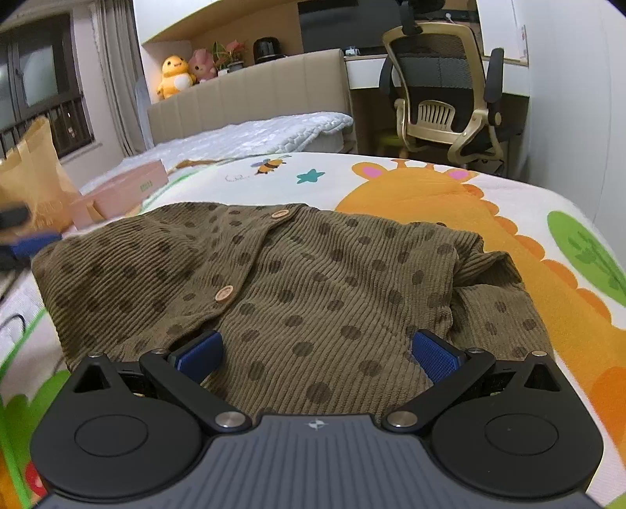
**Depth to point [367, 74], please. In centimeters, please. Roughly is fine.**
118 cm.

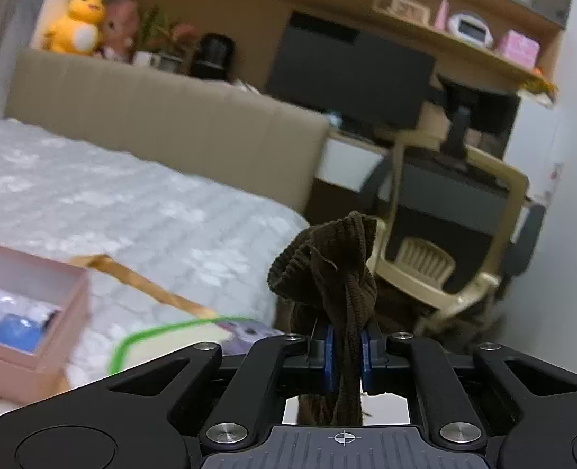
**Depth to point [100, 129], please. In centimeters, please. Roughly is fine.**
139 cm.

